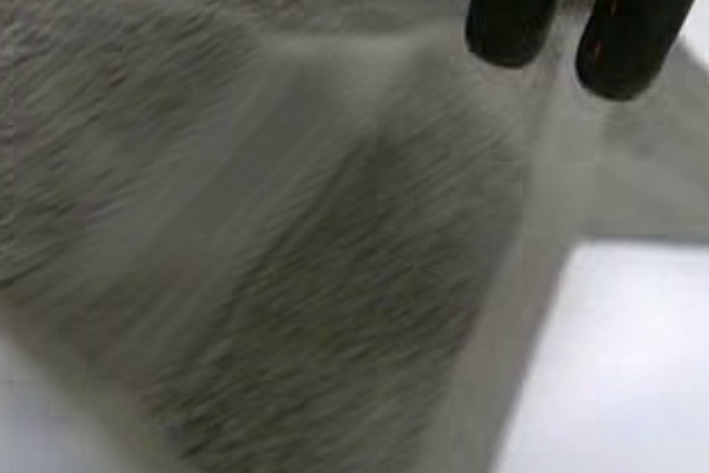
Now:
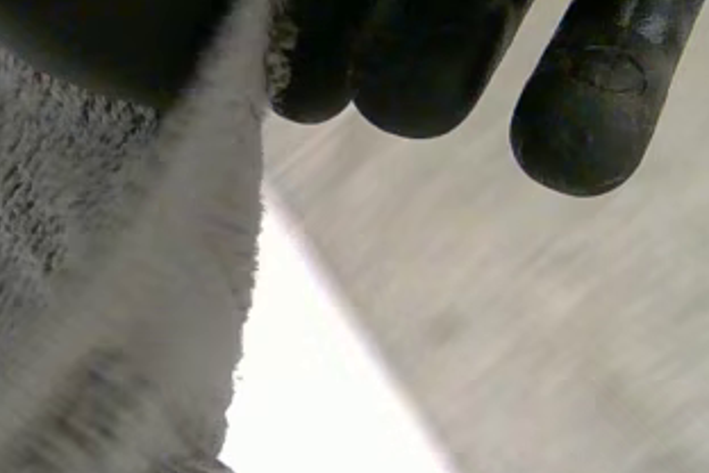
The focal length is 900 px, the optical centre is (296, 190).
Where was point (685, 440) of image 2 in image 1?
out of view
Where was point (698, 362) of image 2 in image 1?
out of view
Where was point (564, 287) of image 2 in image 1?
out of view
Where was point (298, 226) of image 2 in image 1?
out of view
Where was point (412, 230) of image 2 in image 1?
out of view
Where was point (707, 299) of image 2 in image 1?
out of view
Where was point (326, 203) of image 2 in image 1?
out of view
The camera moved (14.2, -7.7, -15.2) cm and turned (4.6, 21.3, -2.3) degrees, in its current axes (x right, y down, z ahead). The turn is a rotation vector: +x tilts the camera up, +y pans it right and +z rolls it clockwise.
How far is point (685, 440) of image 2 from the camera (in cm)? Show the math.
In image 1: out of view, so can't triangulate
Depth by eye: about 67.1 cm
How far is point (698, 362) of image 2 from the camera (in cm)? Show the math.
In image 1: out of view, so can't triangulate
Depth by eye: about 66.6 cm
